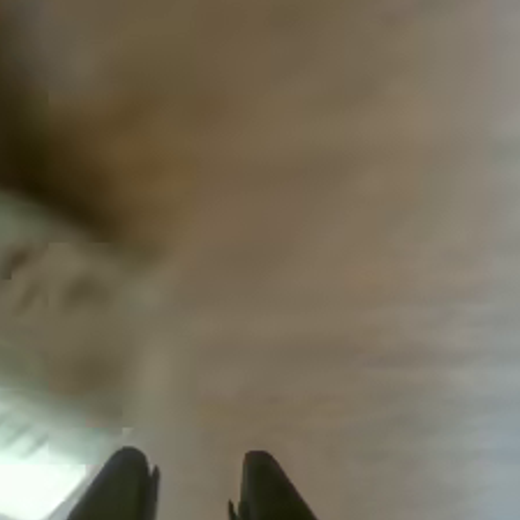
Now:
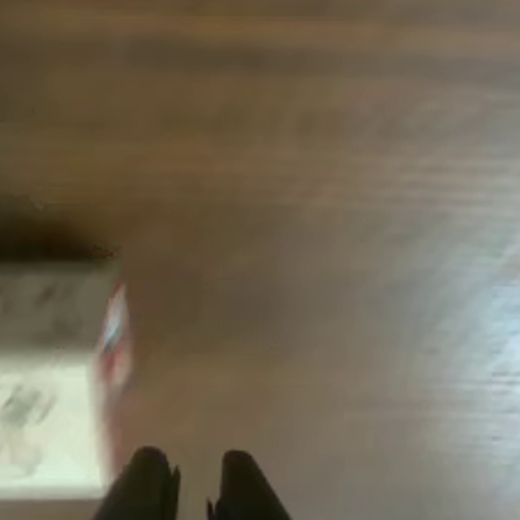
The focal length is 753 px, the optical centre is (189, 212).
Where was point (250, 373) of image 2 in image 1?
[308, 132]
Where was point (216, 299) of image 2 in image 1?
[234, 17]
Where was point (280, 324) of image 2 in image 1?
[345, 45]
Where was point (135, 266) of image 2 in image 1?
out of view
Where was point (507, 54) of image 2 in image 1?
out of view
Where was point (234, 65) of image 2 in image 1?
out of view
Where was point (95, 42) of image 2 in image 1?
out of view
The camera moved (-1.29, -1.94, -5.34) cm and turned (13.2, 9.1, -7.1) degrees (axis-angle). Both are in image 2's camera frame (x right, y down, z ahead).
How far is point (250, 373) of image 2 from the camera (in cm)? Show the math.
Match in image 1: (308, 132)
Lens distortion: small
With the camera's turn undone = (308, 132) rotated by (-13.2, -9.1, 7.1) degrees = (186, 314)
Parallax in x = 186 − 250 = -64 px
Pixels from centre = 186 − 189 = -3 px
Depth = (focal length × move right − pixels from centre × move ahead) ÷ parallax = (753 × (-1.29) − (-3) × (-5.34)) ÷ (-64) = (-971.37 − 16.02) ÷ (-64) = -987.39 ÷ (-64) = 15.4 cm
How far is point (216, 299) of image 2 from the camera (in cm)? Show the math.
Match in image 1: (234, 17)
Lens distortion: small
With the camera's turn undone = (234, 17) rotated by (-13.2, -9.1, 7.1) degrees = (127, 194)
Parallax in y = 194 − 299 = -105 px
Pixels from centre = 194 − 212 = -18 px
Depth = (focal length × move down − pixels from centre × move ahead) ÷ parallax = (753 × (-1.94) − (-18) × (-5.34)) ÷ (-105) = (-1460.82 − 96.12) ÷ (-105) = -1556.94 ÷ (-105) = 14.8 cm
